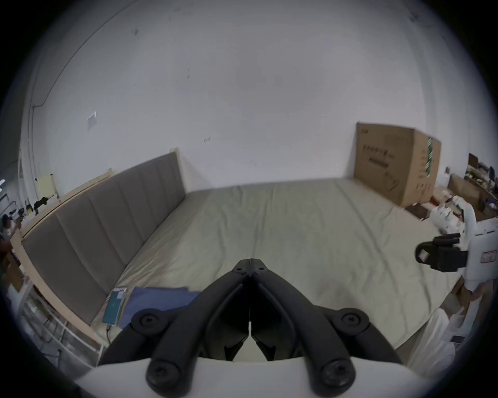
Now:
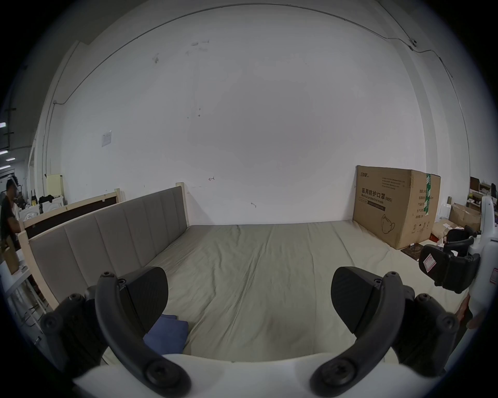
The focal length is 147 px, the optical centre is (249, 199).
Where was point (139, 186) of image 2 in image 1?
[131, 161]
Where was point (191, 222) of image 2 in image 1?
[189, 189]
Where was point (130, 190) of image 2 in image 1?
[122, 166]
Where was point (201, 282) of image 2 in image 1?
[209, 246]
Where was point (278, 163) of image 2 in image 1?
[276, 118]
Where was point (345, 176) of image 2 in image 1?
[345, 132]
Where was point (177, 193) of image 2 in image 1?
[172, 160]
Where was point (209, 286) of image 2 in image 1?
[218, 249]
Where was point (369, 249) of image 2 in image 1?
[375, 204]
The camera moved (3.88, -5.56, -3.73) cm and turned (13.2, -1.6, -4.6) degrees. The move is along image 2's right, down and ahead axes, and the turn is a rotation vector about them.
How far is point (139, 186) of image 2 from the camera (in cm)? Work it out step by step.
Same point in image 1: (131, 161)
Lens distortion: too large to triangulate
Depth ~ 121.0 cm
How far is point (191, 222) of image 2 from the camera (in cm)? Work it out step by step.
Same point in image 1: (189, 189)
Lens distortion: small
With the camera's turn undone = (189, 189) rotated by (-13.2, 1.6, 4.6) degrees = (193, 218)
Shift in y = 218 - 222 = -4 px, too small to triangulate
Depth ~ 124.8 cm
